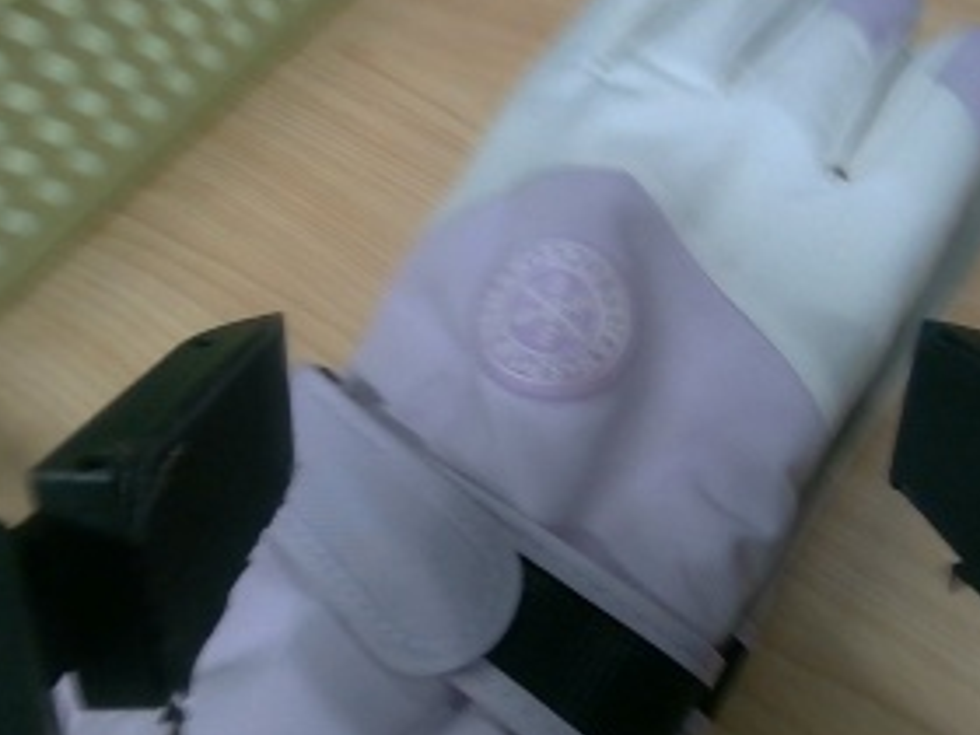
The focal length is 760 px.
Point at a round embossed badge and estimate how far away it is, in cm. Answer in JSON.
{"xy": [558, 302], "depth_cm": 13.4}
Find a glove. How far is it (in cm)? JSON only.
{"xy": [565, 432], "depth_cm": 12.9}
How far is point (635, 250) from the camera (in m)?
0.139
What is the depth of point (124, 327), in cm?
25.4
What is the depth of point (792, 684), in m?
0.165
